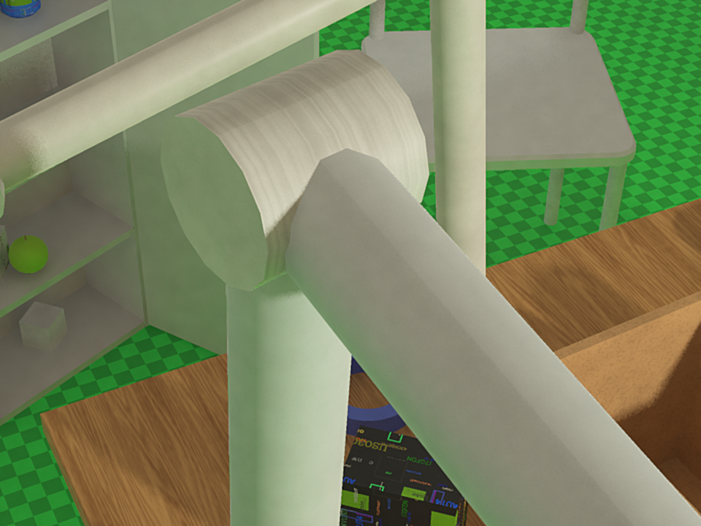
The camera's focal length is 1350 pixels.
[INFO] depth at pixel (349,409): 1.36 m
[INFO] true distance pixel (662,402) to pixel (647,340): 0.10 m
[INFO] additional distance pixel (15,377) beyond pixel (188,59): 1.57 m
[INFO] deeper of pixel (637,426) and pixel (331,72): pixel (637,426)
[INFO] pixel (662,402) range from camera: 1.27 m
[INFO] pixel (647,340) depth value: 1.19 m
